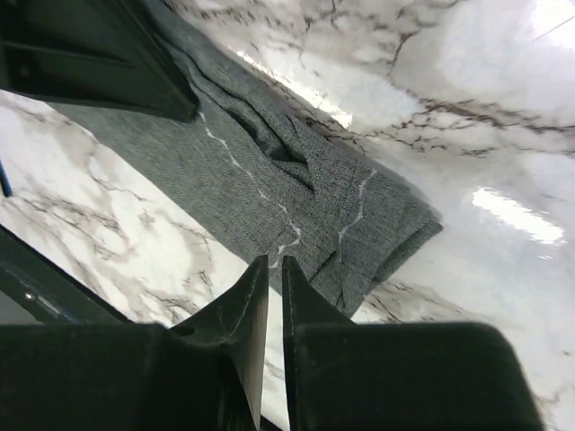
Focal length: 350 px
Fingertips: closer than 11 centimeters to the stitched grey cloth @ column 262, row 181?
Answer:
Yes
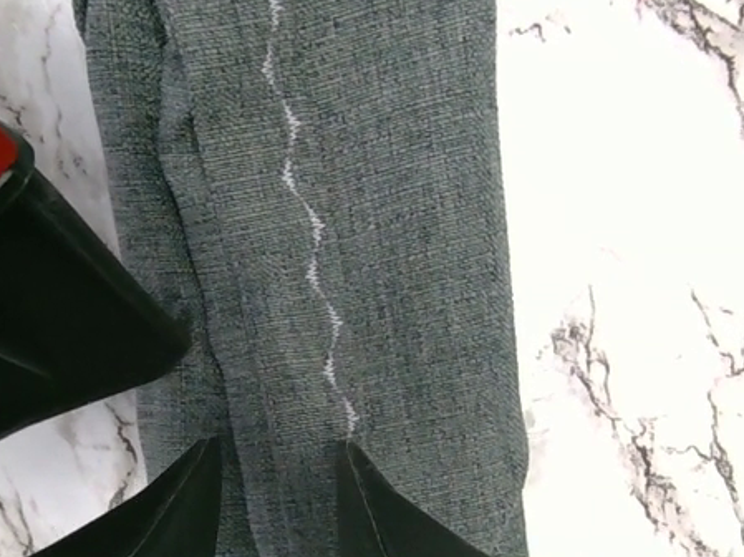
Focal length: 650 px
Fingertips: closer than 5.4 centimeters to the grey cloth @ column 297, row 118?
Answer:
No
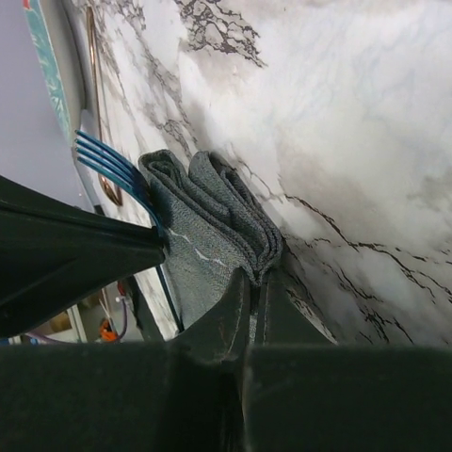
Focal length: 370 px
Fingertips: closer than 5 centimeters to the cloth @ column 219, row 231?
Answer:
Yes
